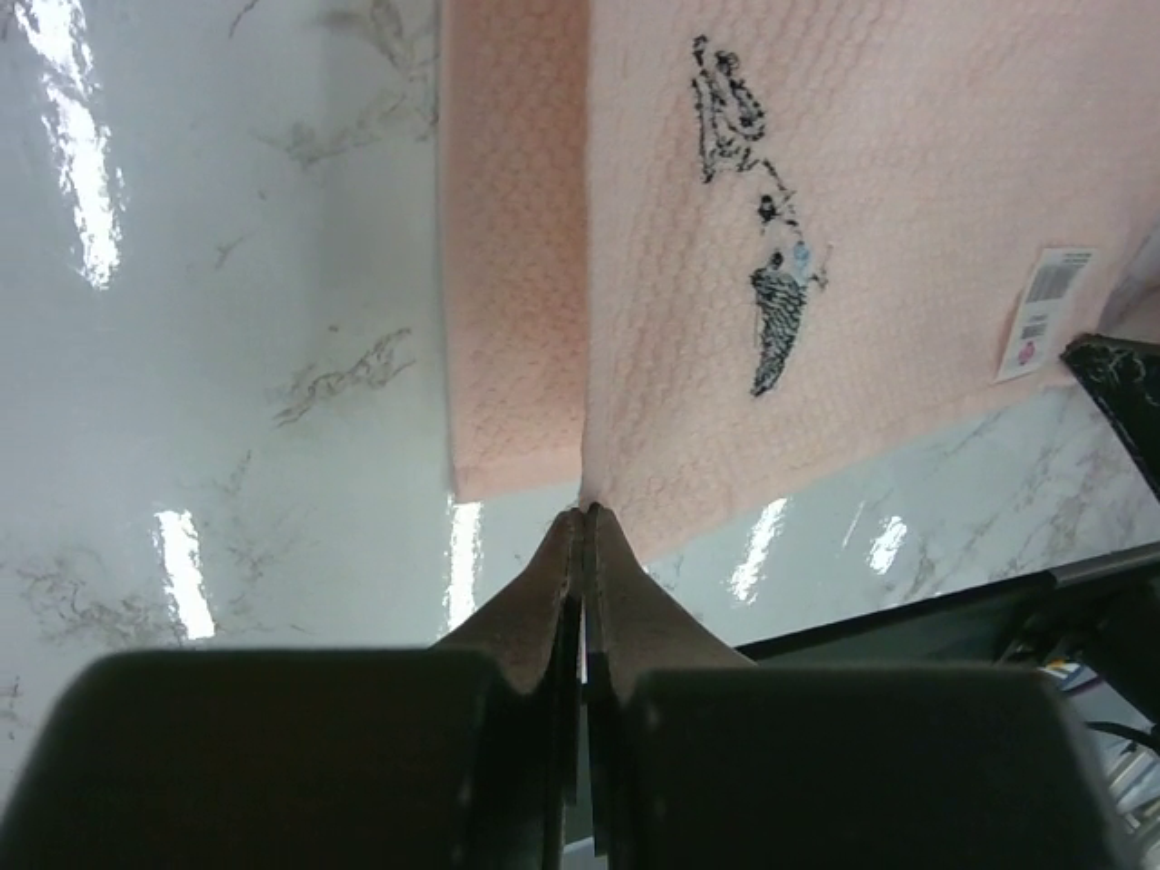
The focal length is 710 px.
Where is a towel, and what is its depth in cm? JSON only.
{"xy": [836, 185], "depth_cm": 19.9}
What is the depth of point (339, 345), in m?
0.171
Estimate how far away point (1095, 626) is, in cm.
45.3
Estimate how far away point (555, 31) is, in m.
0.150
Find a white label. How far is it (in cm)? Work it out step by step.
Pixel: (1061, 267)
Edges: (1014, 375), (1069, 249)
Size in the image = √((1069 − 1014)² + (375 − 249)²) = 137 px
Real size ≈ 5.0 cm
Depth = focal length × real size ÷ size in the image = 710 × 5.0 ÷ 137 = 25.9 cm
